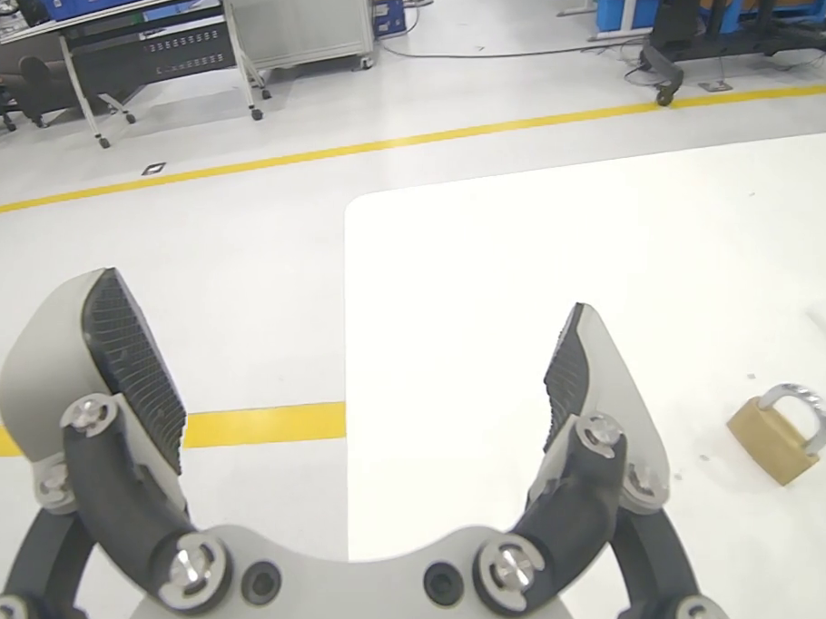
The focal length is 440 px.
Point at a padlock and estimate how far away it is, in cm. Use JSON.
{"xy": [779, 432], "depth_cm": 23.2}
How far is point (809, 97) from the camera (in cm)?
192.6
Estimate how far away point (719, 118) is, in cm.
192.0
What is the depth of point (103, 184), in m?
2.58
